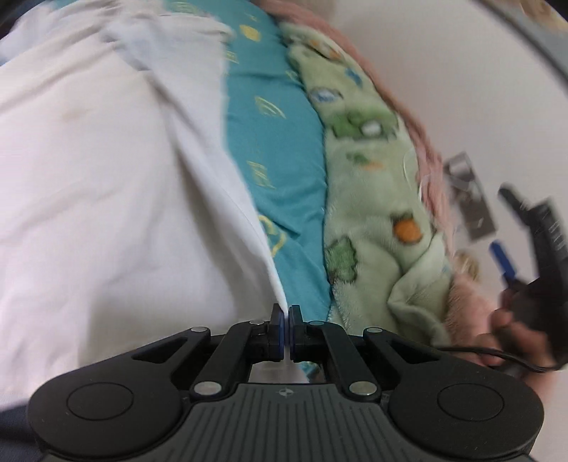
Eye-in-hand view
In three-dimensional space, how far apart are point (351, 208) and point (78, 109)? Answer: 403 mm
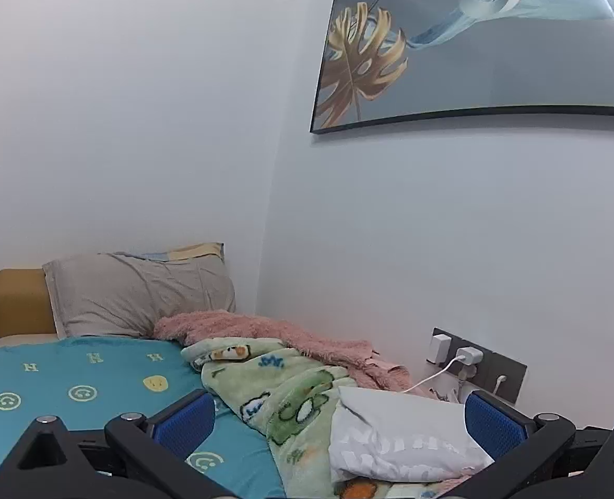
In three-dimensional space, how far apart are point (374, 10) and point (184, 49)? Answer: 763 mm
